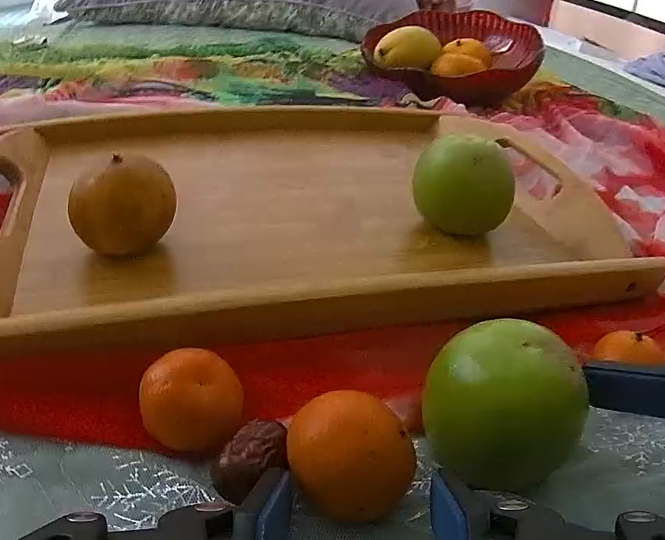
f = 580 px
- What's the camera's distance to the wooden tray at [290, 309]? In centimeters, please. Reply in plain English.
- The wooden tray at [290, 309] is at a depth of 22 cm.
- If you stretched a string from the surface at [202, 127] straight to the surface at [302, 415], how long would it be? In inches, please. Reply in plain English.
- The actual distance between the surface at [202, 127] and the surface at [302, 415] is close to 12 in.
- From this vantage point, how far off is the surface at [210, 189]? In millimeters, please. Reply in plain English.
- The surface at [210, 189] appears at a camera distance of 332 mm.
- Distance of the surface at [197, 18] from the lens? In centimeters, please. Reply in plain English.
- The depth of the surface at [197, 18] is 92 cm.
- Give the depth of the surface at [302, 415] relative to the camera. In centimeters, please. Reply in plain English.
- The surface at [302, 415] has a depth from the camera of 16 cm.
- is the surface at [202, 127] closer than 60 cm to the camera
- Yep.
